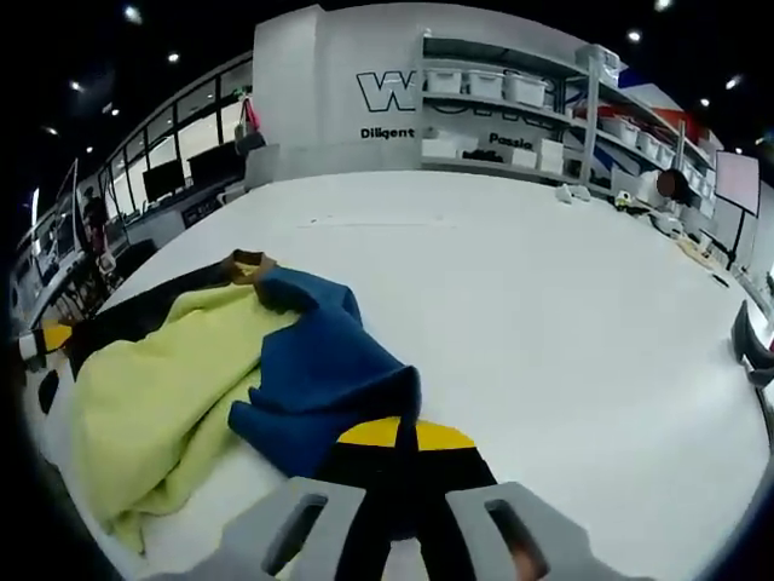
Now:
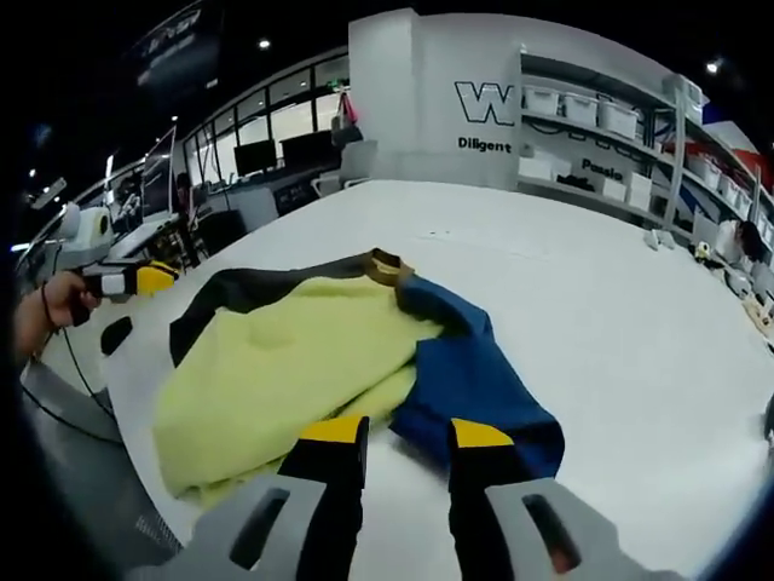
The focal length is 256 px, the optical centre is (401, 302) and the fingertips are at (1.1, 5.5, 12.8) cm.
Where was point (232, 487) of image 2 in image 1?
[136, 518]
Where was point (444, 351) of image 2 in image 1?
[291, 340]
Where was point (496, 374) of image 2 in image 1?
[348, 349]
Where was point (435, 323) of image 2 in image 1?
[295, 313]
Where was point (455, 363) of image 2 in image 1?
[302, 349]
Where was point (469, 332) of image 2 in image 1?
[319, 313]
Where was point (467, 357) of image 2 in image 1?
[316, 339]
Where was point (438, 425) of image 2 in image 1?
[283, 417]
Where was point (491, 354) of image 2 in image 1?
[343, 329]
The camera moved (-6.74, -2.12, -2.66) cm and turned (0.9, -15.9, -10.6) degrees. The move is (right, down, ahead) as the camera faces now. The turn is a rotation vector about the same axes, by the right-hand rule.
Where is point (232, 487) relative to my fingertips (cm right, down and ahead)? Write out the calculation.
Match in image 1: (136, 518)
Lens distortion: too large to triangulate
Estimated depth ≈ 12.3 cm
Right of the camera ≈ -12.9 cm
Down from the camera ≈ 14.0 cm
Offset = (right, down, depth) − fingertips = (-12.9, 14.0, 12.3) − (1.1, 5.5, 12.8) = (-14.0, 8.5, -0.5) cm
Is that point where the fingertips would close? no
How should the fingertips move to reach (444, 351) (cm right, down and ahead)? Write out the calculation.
Match in image 1: (291, 340)
Lens distortion: too large to triangulate
Estimated depth ≈ 20.5 cm
Right of the camera = (x − centre x) × depth ÷ focal length = (444 − 401) × 20.5 ÷ 256 = 3.4 cm
Down from the camera = (y − centre y) × depth ÷ focal length = (351 − 302) × 20.5 ÷ 256 = 3.9 cm
Offset = (right, down, depth) − fingertips = (3.4, 3.9, 20.5) − (1.1, 5.5, 12.8) = (2.3, -1.6, 7.7) cm
Is that point where the fingertips would close? no
